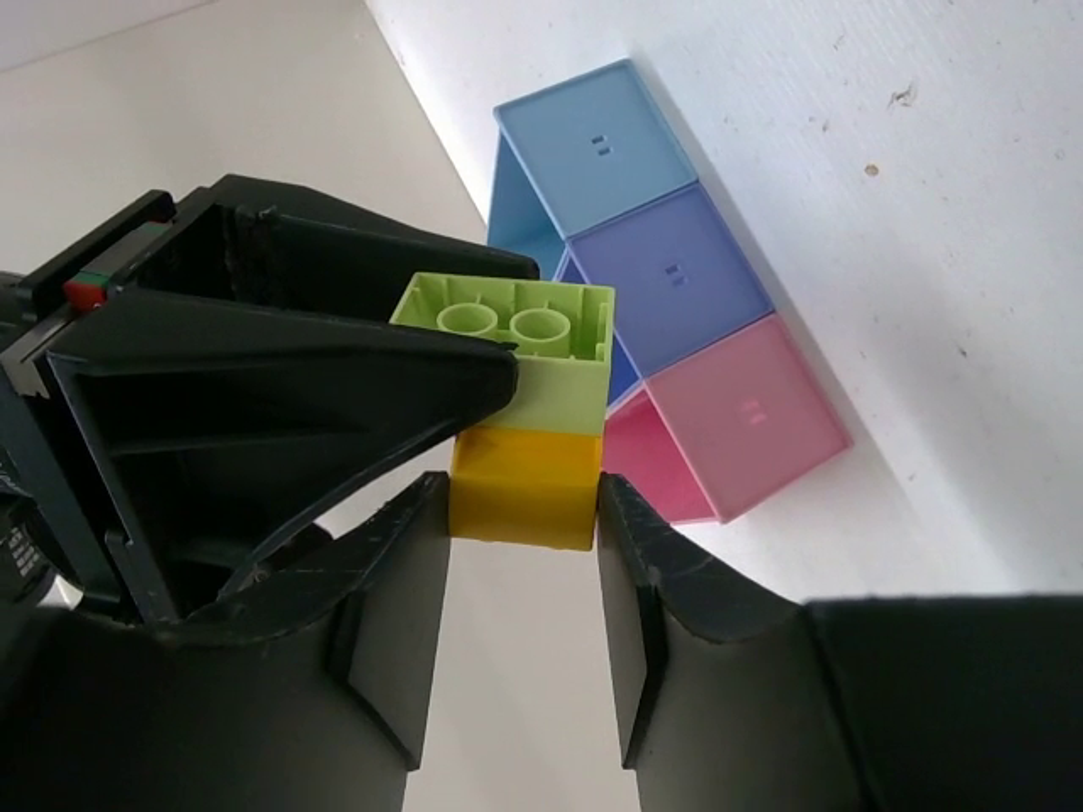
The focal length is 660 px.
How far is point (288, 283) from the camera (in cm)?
16.6
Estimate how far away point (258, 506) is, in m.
0.15
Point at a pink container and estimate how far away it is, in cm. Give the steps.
Location: (750, 418)
Edges: (710, 347), (787, 483)
Size in pixels = √((787 - 710)² + (483 - 347)²) = 156 px
True size ≈ 7.1 cm
Distance = focal length · true size / size in pixels = 660 · 7.1 / 156 = 30.0 cm
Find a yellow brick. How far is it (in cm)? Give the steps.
Location: (525, 486)
Edges: (519, 541), (529, 432)
Size in pixels = √((529 - 519)² + (541 - 432)²) = 109 px
True size ≈ 2.4 cm
Distance = focal length · true size / size in pixels = 660 · 2.4 / 109 = 14.5 cm
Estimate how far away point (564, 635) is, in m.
0.66
